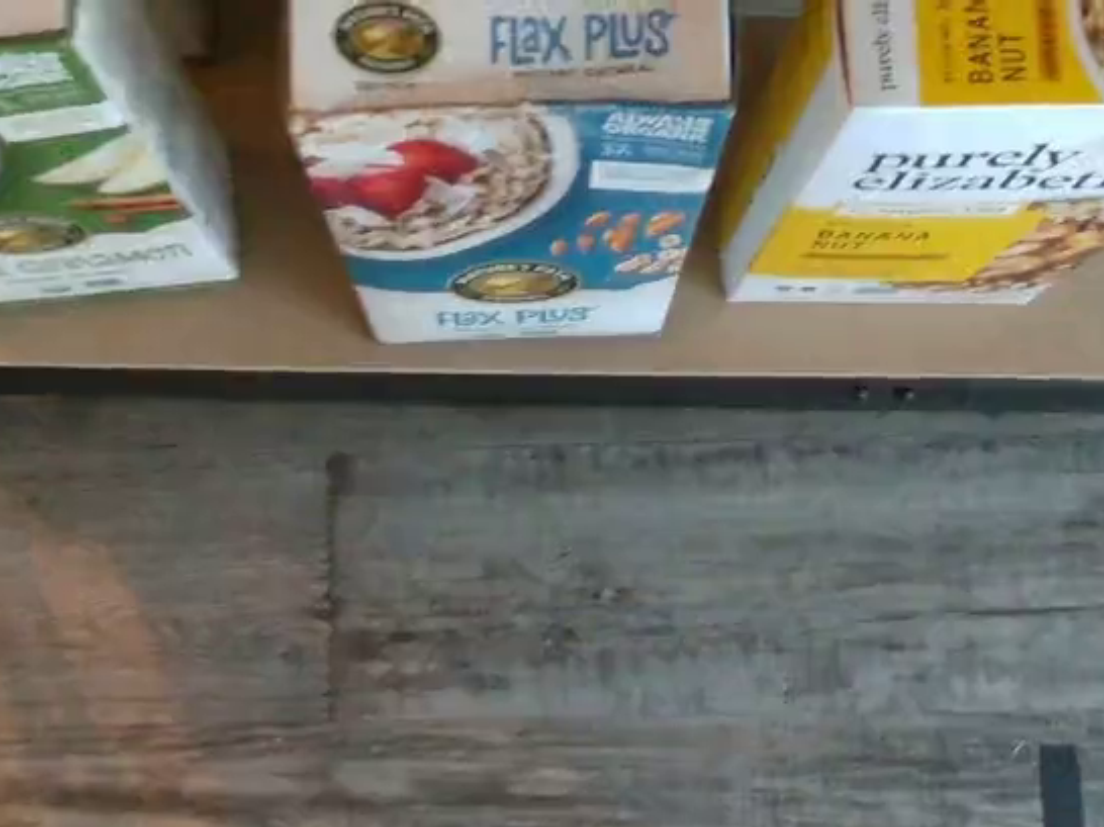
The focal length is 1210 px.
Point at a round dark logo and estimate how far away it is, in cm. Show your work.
Pixel: (385, 39)
Edge pixels: (334, 38), (439, 38)
Span in the image = 439 − 334 = 105 px
Real span ≈ 2.9 cm
Depth = focal length × real span / span in the image = 1210 × 2.9 / 105 = 33.4 cm
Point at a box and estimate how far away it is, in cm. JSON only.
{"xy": [933, 150], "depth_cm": 36.1}
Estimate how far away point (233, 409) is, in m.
0.612
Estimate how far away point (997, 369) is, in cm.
53.3
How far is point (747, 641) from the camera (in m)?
0.593
